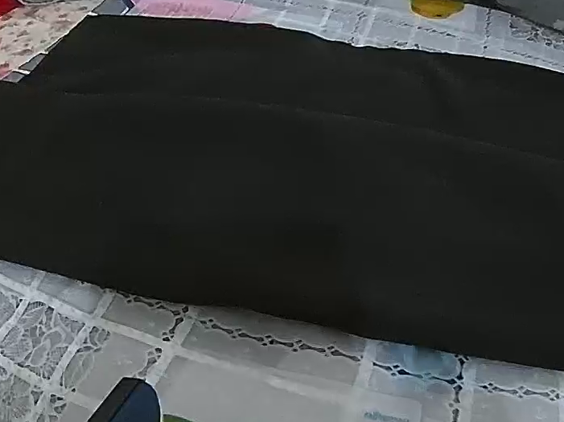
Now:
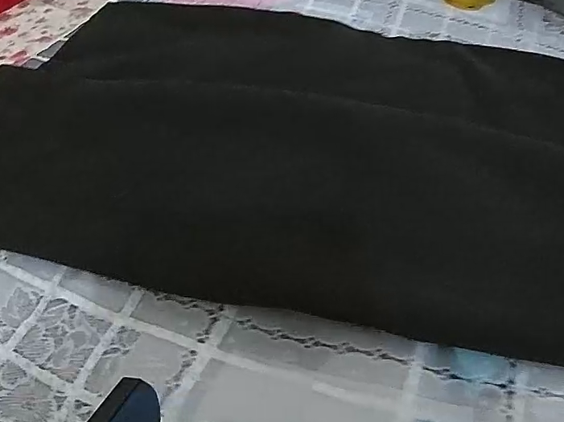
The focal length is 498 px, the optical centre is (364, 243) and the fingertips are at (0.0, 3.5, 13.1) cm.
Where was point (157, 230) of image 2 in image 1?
[128, 237]
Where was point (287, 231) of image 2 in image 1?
[249, 237]
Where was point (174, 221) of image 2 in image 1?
[144, 228]
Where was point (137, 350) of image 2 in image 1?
[107, 348]
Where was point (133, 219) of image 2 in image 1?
[106, 227]
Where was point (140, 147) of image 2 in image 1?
[114, 158]
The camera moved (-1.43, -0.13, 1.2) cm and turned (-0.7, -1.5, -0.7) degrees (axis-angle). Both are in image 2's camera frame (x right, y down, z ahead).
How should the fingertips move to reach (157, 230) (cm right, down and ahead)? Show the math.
In image 1: (128, 237)
Lens distortion: too large to triangulate
Depth ≈ 21.0 cm
Right of the camera ≈ -9.3 cm
Down from the camera ≈ -0.6 cm
Offset = (right, down, depth) − fingertips = (-9.3, -0.6, 21.0) − (0.0, 3.5, 13.1) = (-9.3, -4.1, 7.9) cm
Between the fingers? no
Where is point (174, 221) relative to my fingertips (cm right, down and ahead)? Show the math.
In image 1: (144, 228)
Lens distortion: too large to triangulate
Depth ≈ 21.3 cm
Right of the camera ≈ -8.6 cm
Down from the camera ≈ -1.0 cm
Offset = (right, down, depth) − fingertips = (-8.6, -1.0, 21.3) − (0.0, 3.5, 13.1) = (-8.6, -4.5, 8.2) cm
Between the fingers? no
